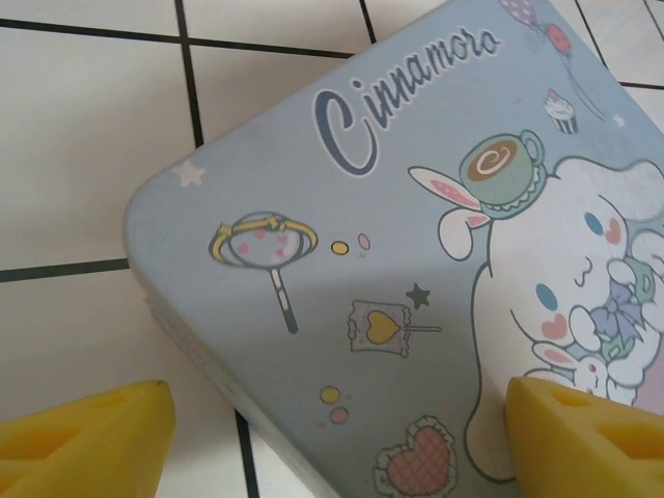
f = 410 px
The surface at <551, 439> is how far from the camera in inches? No need to be exact. Tell me briefly.
=> Close to 3 inches.
Estimate the camera's range to the surface at <319, 50>. Give it in inches. No need to be exact. Tell me briefly.
=> Around 8 inches.
So how far is the surface at <500, 211> from the surface at <89, 276> in inches? No need to be exact. Tell me briefly.
=> Just about 5 inches.
What's the camera's distance to the surface at <421, 272> in inches? No need to be exact. Answer in a sentence.
=> It's about 4 inches away.
